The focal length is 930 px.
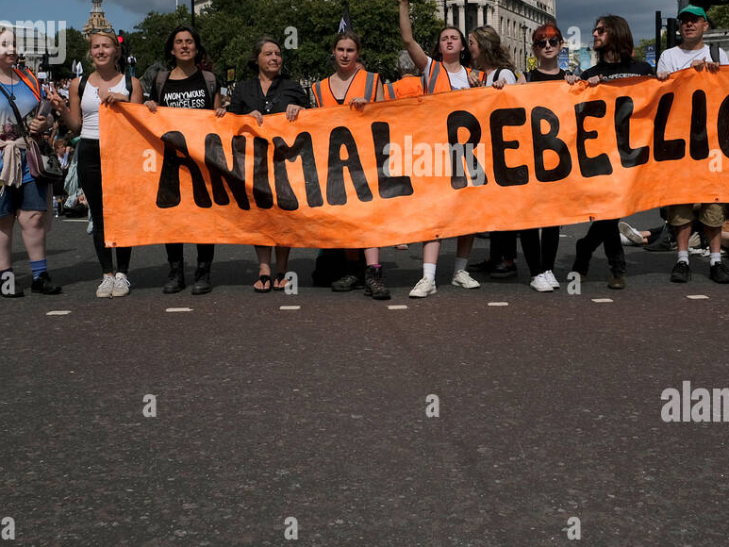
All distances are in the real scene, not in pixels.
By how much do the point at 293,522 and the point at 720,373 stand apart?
2644 mm

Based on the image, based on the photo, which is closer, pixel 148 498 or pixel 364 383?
pixel 148 498

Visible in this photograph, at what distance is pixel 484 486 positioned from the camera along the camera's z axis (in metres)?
3.36

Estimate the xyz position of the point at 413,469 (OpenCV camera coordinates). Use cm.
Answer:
(19, 73, 355)

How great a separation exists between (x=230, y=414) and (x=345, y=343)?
146 cm

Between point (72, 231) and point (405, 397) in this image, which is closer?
point (405, 397)

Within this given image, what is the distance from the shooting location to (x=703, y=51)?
25.2ft

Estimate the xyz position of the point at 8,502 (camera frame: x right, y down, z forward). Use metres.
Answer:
(-1.22, 0.78, 3.38)

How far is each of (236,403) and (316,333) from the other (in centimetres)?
154

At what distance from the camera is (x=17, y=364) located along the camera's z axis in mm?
5333

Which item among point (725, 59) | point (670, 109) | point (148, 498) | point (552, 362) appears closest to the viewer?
point (148, 498)

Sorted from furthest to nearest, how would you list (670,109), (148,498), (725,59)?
(725,59) > (670,109) > (148,498)

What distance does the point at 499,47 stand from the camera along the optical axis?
8700 mm

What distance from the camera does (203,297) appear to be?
24.3 ft

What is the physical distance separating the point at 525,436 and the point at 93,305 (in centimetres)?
426

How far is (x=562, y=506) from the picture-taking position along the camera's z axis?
315cm

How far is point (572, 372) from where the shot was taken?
4842 millimetres

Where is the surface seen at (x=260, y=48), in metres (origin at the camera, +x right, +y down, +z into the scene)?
(-0.86, -1.86, 7.67)

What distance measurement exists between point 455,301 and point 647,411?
9.64 feet

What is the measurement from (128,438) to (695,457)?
230cm

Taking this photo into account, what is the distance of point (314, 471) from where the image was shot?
11.7ft

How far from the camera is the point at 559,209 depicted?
24.3 feet

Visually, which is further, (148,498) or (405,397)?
(405,397)
